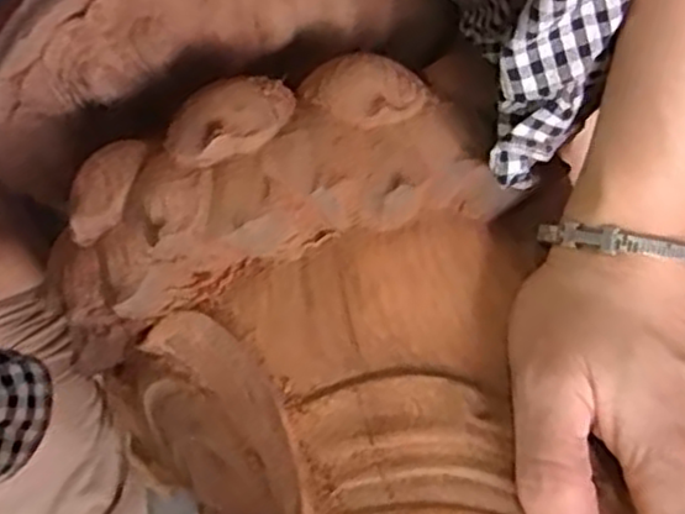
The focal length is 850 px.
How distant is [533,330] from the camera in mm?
252

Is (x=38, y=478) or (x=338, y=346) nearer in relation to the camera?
(x=338, y=346)

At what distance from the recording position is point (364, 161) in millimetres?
265

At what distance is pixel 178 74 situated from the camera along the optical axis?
30.4 centimetres

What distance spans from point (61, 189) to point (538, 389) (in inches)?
8.29

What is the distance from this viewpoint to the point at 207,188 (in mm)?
264

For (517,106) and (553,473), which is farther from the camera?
(517,106)

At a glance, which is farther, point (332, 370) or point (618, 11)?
point (332, 370)

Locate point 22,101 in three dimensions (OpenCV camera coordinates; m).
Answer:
(-0.114, -0.056, 0.329)

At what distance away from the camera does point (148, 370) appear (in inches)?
11.62

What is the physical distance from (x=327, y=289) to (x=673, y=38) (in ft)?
0.418

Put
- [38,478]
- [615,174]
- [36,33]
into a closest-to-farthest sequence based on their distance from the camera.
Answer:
[615,174] → [36,33] → [38,478]

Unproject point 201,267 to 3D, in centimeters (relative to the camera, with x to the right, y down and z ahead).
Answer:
(-4.4, 0.3, 28.1)

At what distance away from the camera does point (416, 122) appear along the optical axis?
27.3 centimetres

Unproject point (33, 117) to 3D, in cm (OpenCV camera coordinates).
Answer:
(-11.1, -5.1, 33.2)

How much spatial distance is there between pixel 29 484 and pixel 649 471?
0.302m

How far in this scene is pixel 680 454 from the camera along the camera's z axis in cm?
23.0

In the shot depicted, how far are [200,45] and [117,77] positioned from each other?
0.031 meters

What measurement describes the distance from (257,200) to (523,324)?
88 mm

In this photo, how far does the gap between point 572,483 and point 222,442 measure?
0.111 meters

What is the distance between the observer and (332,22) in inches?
11.94

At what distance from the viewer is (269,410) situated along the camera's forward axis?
0.263 meters

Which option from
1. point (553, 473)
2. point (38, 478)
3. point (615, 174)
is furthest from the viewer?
point (38, 478)
